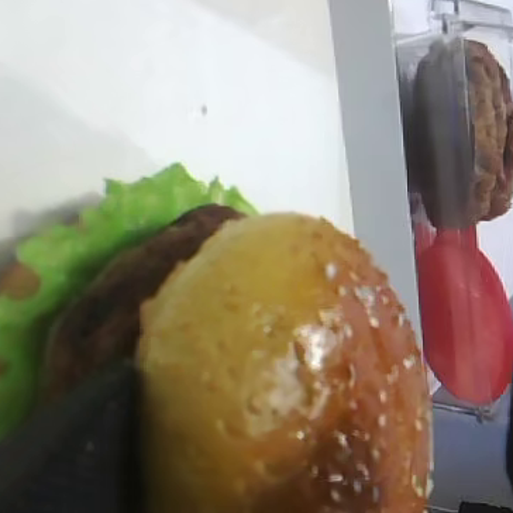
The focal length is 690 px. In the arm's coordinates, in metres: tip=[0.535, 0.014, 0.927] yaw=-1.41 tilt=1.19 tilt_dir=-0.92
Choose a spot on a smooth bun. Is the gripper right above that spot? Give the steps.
Smooth bun: at (286, 399)
Going straight down, the gripper lands at: (327, 431)
Offset right in the picture ~ -0.021 m
Offset up in the picture ~ 0.008 m
Picture right, in the arm's axes = (cos(yaw), sin(yaw)) = (cos(-1.41), sin(-1.41)) = (0.160, -0.987)
Picture up, in the arm's axes = (-sin(yaw), cos(yaw)) = (0.987, 0.160)
Move = offset right * picture right + offset up * picture up = -0.021 * (0.160, -0.987) + 0.008 * (0.987, 0.160) = (0.005, 0.022) m
Goal = tip + move = (0.535, 0.014) + (0.005, 0.022) = (0.540, 0.036) m
Length of the move = sqrt(0.005**2 + 0.022**2) = 0.023 m
Lined up (within 0.02 m)? 0.023 >= 0.02, so no
